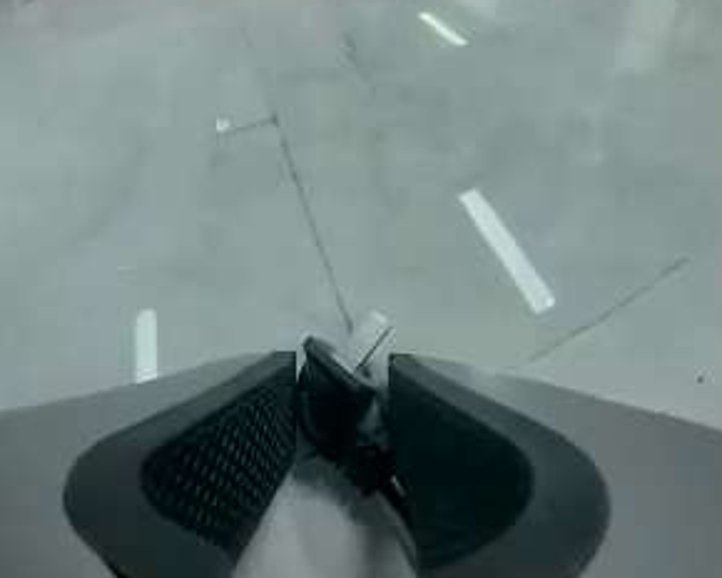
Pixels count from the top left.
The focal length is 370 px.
* **pixel (262, 110) depth (cm):** 18.1
* **the black plug camera distance (cm):** 11.0
* **pixel (304, 320) depth (from camera) (cm):** 12.9
